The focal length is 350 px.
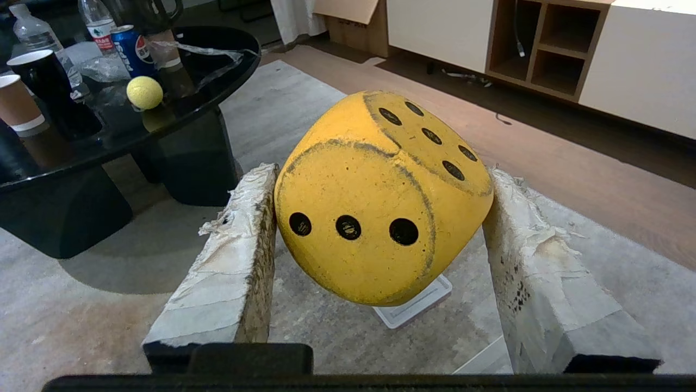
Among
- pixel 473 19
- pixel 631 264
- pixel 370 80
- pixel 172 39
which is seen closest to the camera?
pixel 631 264

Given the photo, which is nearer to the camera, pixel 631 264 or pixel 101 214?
pixel 631 264

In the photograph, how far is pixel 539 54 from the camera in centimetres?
118.6

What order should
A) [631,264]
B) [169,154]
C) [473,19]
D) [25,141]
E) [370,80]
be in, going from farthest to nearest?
[370,80]
[473,19]
[169,154]
[631,264]
[25,141]

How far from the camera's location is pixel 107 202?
1.040m

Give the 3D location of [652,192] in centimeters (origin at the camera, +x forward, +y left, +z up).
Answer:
(97.5, -85.6, 1.8)

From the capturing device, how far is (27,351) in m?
0.818

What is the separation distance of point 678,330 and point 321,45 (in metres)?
2.077

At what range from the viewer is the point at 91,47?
96.6 centimetres

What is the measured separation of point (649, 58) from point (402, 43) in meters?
1.010

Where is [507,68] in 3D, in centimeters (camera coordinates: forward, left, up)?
(133.1, -60.6, 49.8)

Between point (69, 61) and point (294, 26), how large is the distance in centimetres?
142.8

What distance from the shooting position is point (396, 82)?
166.7cm

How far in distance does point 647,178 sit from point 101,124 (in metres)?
1.419

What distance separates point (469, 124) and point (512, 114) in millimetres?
183

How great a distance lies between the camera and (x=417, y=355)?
70.8 cm

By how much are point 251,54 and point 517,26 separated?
0.976 meters

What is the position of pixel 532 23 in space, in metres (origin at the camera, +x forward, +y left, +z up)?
(1.264, -0.673, 0.638)

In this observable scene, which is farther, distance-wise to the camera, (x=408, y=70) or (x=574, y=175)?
(x=408, y=70)

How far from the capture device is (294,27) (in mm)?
2067

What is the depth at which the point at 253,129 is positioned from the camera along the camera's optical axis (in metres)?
1.483

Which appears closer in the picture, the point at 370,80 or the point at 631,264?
the point at 631,264

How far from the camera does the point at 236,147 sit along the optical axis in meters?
1.383
